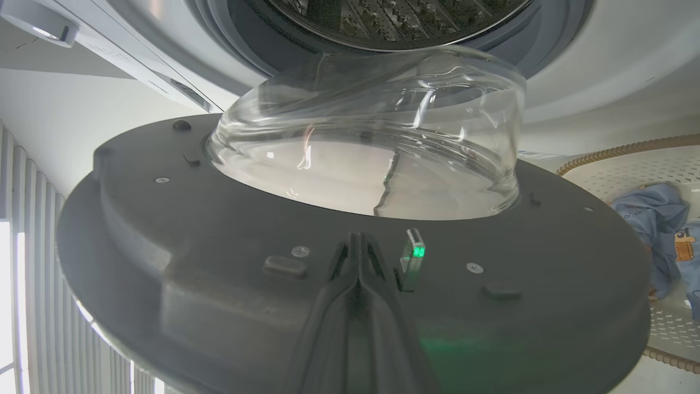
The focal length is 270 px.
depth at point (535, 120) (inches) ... 14.0
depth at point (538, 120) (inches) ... 14.0
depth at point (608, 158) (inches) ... 13.7
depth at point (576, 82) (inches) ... 9.9
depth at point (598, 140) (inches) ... 14.7
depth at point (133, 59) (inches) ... 11.9
